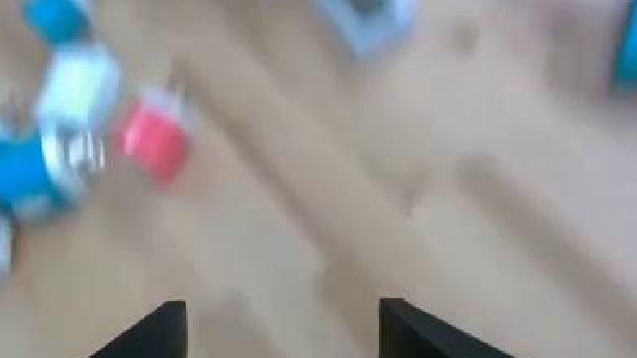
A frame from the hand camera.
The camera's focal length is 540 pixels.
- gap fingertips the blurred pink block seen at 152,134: 18.3 centimetres.
